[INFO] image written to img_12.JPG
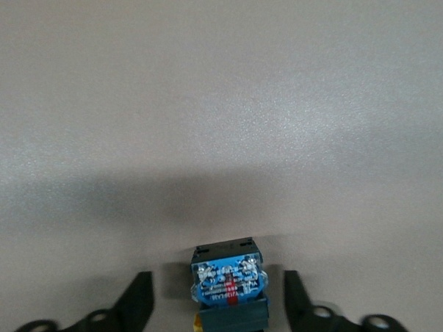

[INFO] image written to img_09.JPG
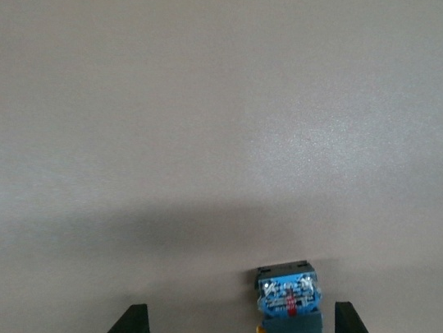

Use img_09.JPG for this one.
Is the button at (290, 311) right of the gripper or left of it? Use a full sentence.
The lateral correction needed for the button at (290, 311) is to the right.
